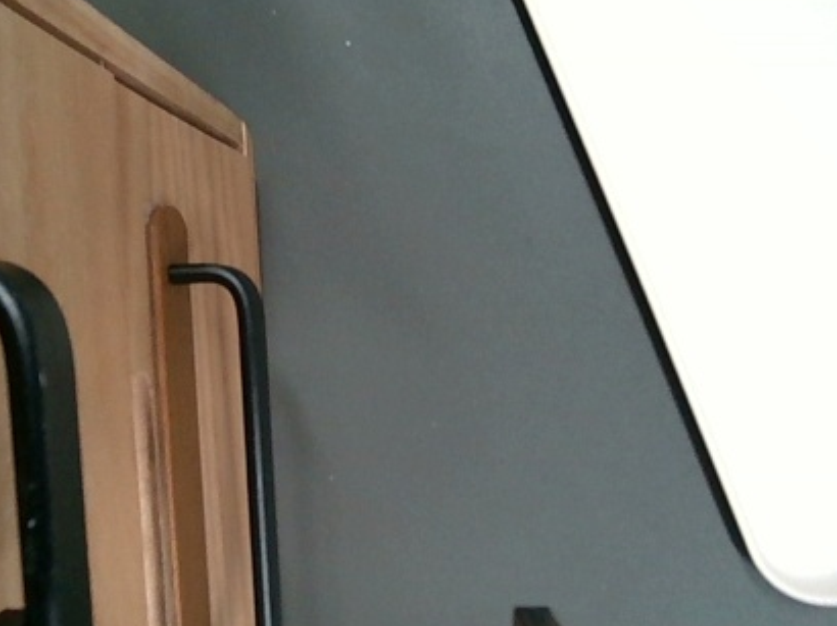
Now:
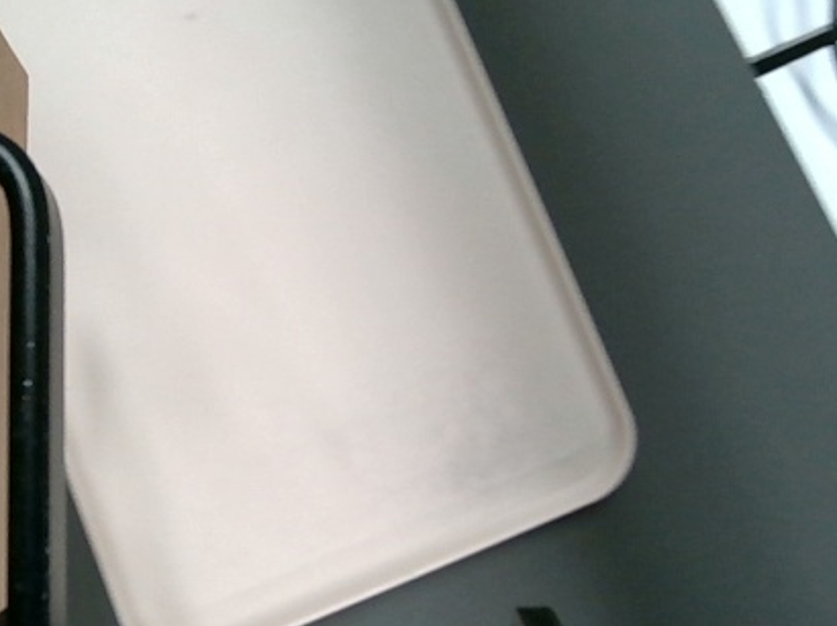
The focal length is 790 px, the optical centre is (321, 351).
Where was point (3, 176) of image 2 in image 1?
moved
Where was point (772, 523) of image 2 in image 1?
out of view
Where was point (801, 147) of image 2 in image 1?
out of view
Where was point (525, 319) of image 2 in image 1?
out of view
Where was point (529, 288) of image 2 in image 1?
out of view
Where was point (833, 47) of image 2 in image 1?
out of view
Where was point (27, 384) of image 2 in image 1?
moved
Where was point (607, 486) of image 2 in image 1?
out of view
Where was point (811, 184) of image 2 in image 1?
out of view
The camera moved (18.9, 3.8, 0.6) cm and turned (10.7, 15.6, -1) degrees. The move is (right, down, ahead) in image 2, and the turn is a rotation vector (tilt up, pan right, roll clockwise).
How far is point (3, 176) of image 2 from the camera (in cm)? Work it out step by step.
Match in image 1: it moved, so can't triangulate
Estimated depth ≈ 13.7 cm
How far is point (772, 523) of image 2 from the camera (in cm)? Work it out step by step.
Match in image 1: out of view, so can't triangulate
Estimated depth ≈ 40.8 cm
